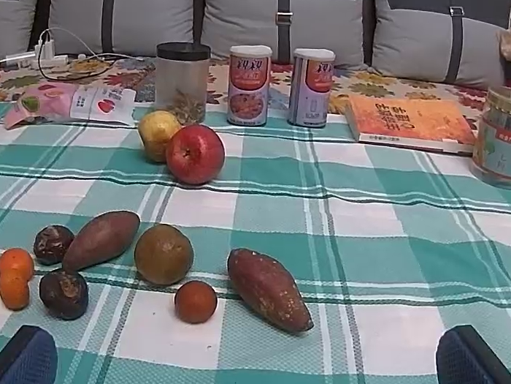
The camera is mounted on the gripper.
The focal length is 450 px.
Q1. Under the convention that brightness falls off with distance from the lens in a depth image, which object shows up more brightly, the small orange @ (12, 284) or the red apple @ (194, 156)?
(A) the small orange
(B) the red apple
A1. A

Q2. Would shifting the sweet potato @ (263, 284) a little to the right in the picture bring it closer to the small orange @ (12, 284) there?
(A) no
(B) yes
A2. A

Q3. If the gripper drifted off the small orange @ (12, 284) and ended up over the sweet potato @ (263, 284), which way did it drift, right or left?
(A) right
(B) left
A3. A

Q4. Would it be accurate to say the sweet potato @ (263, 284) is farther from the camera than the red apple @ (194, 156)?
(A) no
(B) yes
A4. A

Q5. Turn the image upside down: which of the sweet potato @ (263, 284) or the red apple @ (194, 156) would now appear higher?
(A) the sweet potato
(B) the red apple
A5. A

